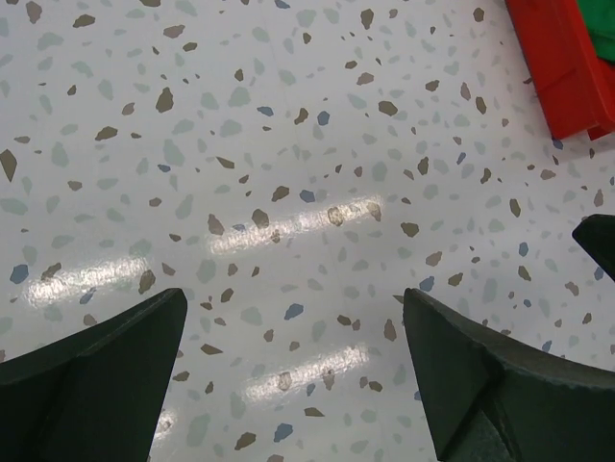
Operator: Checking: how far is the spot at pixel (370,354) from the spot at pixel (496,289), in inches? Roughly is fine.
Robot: 6in
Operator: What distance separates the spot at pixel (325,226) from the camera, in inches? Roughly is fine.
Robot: 14in
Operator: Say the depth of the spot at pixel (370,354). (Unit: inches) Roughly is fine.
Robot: 14in
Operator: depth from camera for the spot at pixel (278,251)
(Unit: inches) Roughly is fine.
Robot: 13in
